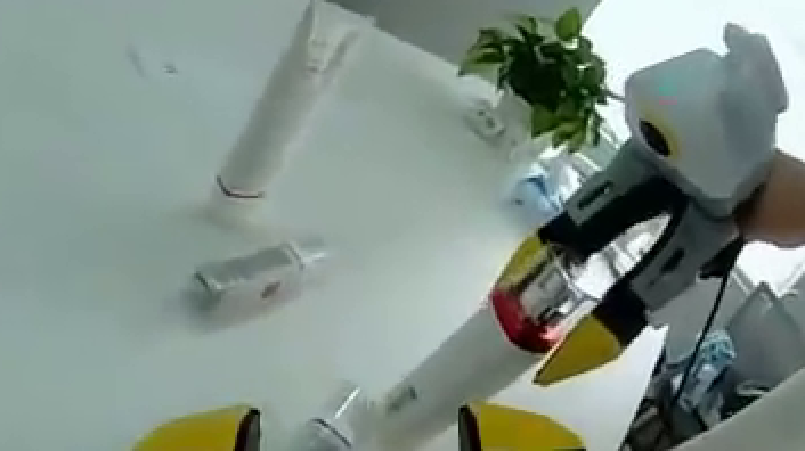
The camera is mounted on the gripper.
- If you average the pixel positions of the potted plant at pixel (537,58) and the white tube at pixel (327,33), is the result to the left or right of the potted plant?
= left
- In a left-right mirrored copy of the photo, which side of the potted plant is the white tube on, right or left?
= right
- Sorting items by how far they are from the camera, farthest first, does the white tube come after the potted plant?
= yes
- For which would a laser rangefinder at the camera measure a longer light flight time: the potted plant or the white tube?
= the potted plant
